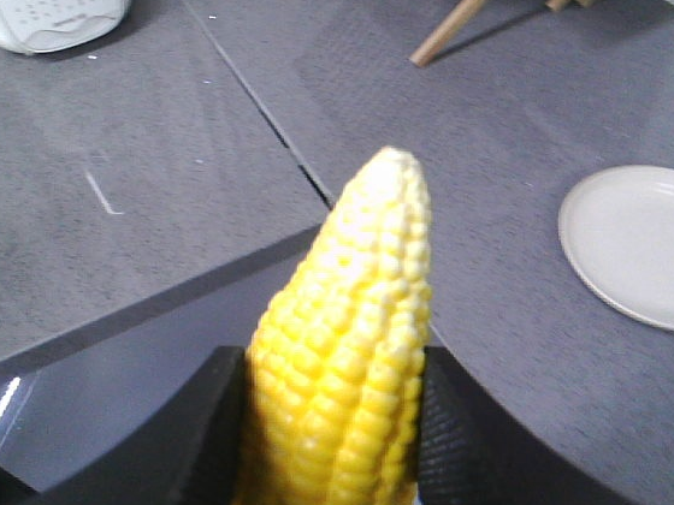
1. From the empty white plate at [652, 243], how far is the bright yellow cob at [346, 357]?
584 mm
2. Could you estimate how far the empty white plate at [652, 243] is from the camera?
597 mm
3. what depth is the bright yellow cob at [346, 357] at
106 mm
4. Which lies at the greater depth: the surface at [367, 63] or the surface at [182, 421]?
the surface at [367, 63]
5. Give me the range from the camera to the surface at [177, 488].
70 mm
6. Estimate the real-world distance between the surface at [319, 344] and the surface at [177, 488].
42 mm
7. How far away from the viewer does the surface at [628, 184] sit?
633 mm
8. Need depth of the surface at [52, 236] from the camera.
632 mm
